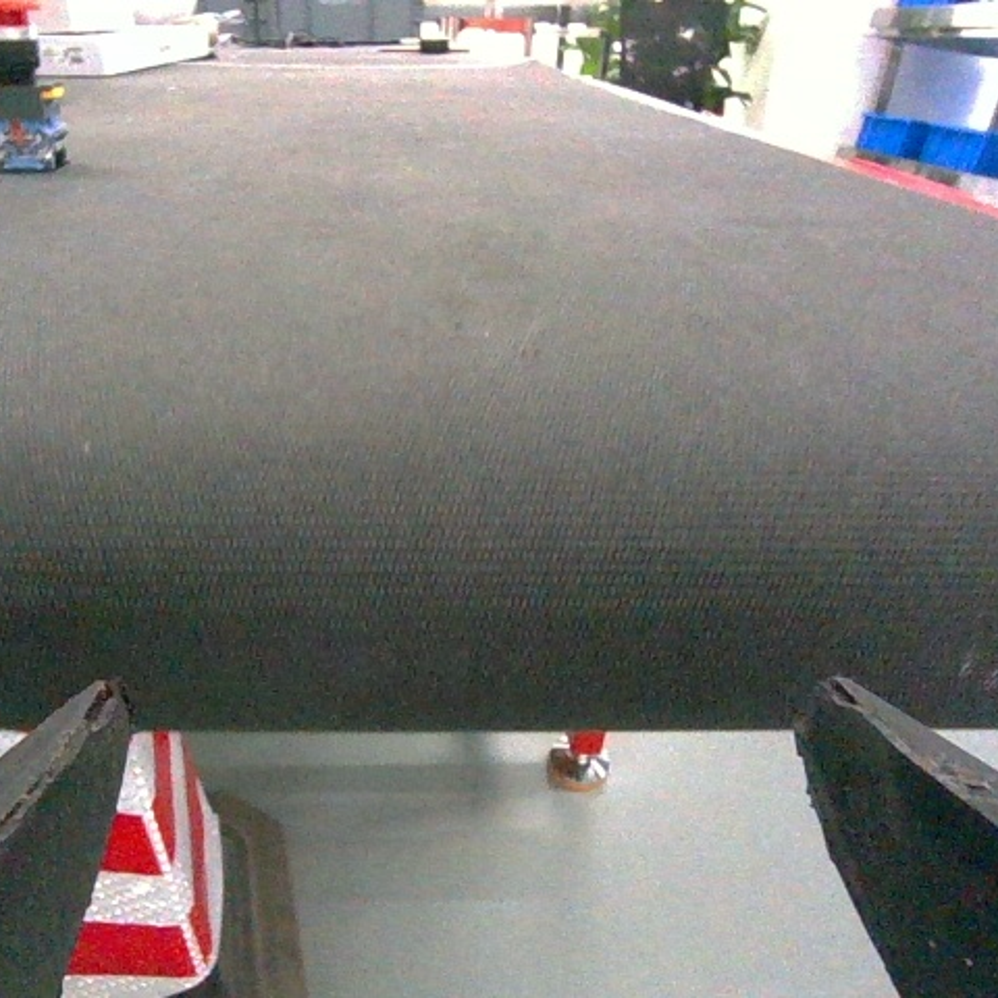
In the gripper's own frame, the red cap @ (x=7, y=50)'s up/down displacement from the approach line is 6 centimeters up.
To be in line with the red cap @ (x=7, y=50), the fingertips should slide 18 centimeters left.
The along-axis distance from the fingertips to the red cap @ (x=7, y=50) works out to 35 centimeters.
